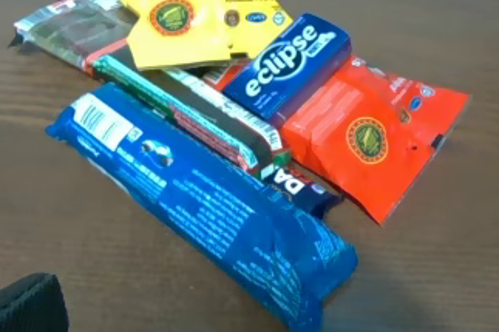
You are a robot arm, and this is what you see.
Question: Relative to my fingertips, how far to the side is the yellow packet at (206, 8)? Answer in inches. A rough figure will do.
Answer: 2 inches to the left

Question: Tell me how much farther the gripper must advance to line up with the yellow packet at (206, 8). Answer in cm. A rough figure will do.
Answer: Approximately 24 centimeters

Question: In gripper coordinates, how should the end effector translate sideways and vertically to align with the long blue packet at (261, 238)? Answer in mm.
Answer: 13 millimeters to the left, 75 millimeters down

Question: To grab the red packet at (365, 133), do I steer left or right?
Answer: Right

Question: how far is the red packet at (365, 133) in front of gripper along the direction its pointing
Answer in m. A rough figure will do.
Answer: Approximately 0.19 meters

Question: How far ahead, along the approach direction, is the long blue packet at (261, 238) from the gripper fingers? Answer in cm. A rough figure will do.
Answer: Approximately 11 centimeters

